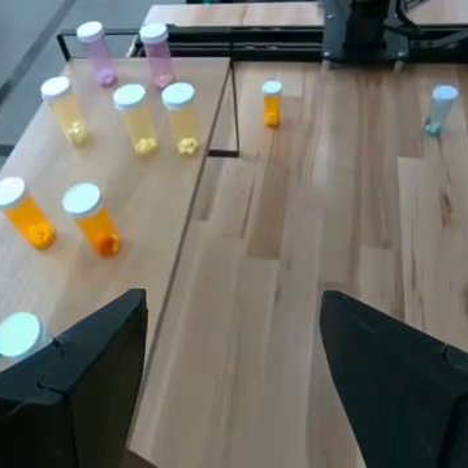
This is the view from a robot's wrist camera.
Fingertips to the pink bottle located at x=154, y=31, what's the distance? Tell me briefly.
approx 14.2 inches
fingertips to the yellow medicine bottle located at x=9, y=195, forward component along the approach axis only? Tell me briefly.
Looks like 7.6 inches.
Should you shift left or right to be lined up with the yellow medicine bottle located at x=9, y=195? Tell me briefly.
Should be left.
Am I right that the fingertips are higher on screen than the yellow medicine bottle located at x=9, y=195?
No.
